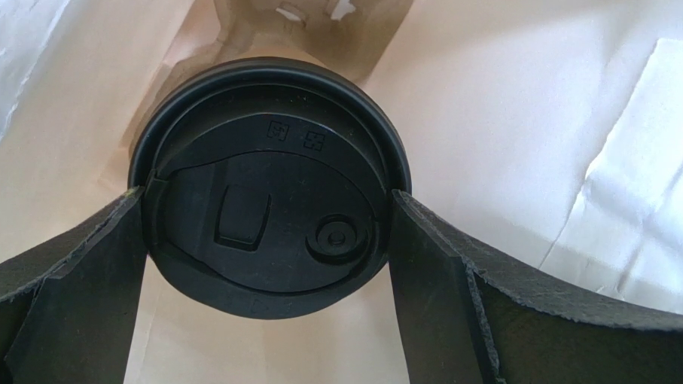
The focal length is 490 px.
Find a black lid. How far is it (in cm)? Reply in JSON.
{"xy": [270, 166], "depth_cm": 13.4}
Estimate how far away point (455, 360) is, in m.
0.092
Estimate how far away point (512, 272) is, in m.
0.087
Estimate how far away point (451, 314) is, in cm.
9.4
